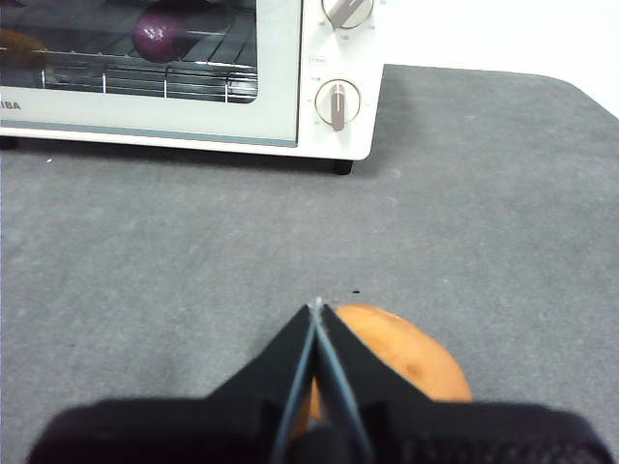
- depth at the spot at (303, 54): 0.332 m
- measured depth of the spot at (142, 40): 0.331 m
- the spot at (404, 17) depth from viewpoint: 0.656 m
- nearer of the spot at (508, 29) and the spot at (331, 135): the spot at (331, 135)
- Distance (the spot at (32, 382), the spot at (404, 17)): 0.649 m
